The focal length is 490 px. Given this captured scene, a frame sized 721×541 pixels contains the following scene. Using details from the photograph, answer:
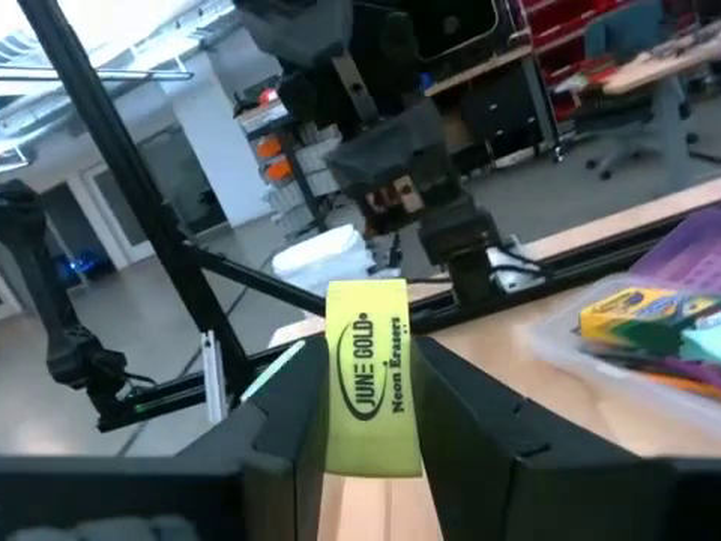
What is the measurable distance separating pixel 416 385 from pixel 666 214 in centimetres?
73.2

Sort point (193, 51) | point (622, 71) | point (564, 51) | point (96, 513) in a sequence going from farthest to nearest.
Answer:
point (193, 51)
point (564, 51)
point (622, 71)
point (96, 513)

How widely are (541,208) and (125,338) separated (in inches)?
135.81

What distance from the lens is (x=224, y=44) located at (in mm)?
5195

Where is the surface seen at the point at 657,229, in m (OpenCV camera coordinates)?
(0.365, -0.051, 0.631)

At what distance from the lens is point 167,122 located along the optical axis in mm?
5334

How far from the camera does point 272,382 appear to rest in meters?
0.080

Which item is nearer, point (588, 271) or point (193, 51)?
point (588, 271)

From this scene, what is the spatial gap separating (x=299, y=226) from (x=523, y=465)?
2.765 m

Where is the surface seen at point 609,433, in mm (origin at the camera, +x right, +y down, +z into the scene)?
(195, 129, 399)

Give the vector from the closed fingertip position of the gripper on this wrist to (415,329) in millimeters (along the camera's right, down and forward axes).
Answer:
(70, 59, 542)

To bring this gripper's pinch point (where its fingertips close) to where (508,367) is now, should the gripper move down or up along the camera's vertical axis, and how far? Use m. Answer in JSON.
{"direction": "down", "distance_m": 0.083}

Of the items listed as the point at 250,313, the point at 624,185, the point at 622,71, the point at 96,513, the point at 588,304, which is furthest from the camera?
the point at 250,313

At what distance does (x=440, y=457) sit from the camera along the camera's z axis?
0.085 meters

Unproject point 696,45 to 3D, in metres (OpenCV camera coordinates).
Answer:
(1.406, -0.946, 2.164)

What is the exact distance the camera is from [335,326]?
112 millimetres

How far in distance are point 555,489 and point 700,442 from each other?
0.394m

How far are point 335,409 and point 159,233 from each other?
593 millimetres

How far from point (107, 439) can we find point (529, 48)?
401.2 cm

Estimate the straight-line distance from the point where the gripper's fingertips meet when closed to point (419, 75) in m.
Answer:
0.194

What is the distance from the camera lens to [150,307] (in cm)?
461.1

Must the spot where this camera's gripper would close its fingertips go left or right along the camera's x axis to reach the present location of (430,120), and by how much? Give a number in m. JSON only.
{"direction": "right", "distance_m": 0.033}

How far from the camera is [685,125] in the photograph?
143.12 inches

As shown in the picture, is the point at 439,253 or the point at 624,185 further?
the point at 624,185

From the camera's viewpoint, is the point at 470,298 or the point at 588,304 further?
the point at 470,298

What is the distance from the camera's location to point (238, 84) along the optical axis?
532.5 centimetres

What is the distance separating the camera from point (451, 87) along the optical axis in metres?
4.136
